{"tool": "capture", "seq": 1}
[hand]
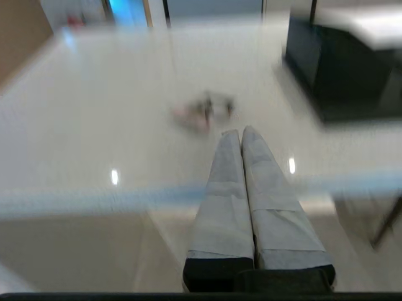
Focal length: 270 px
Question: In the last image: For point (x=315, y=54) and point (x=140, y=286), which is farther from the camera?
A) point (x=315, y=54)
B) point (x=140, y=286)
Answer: B

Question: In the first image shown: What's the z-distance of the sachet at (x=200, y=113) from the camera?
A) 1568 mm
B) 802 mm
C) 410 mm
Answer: C

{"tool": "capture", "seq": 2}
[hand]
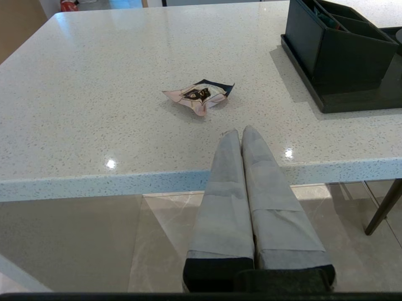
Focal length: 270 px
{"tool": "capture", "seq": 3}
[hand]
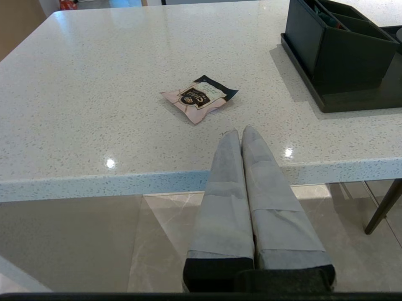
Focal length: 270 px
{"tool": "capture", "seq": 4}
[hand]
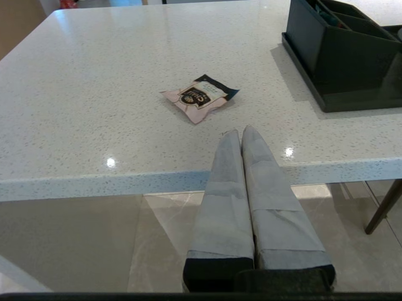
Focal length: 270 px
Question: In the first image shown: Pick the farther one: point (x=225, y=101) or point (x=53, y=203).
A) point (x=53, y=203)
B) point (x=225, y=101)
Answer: B

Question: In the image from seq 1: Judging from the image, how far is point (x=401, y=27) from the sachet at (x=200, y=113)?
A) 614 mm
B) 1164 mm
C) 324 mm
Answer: A

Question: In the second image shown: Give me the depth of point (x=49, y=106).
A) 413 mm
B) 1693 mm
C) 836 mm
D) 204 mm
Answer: A

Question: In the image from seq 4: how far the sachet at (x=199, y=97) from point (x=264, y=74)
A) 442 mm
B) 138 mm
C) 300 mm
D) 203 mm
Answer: B

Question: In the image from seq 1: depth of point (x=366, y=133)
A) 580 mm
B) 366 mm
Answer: B

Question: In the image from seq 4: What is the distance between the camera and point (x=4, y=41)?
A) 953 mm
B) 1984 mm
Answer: B

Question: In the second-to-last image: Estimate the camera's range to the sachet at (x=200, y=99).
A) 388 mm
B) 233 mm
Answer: A

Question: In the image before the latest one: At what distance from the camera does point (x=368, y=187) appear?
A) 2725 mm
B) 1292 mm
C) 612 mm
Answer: B

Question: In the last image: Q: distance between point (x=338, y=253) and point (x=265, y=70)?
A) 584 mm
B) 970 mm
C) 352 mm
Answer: B

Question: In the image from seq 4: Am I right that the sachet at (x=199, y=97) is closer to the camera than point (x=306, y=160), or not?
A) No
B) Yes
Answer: A

